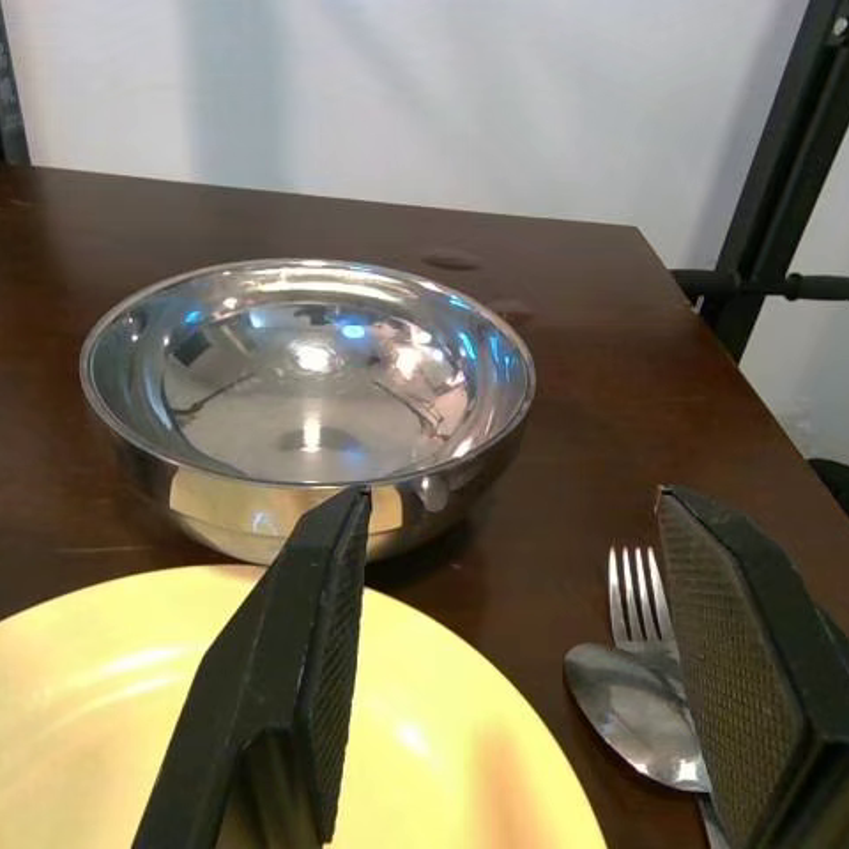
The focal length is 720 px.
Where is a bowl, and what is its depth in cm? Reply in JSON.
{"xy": [260, 388], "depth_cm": 29.4}
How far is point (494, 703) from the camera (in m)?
0.207
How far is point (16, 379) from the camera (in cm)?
34.0
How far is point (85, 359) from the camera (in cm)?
23.6
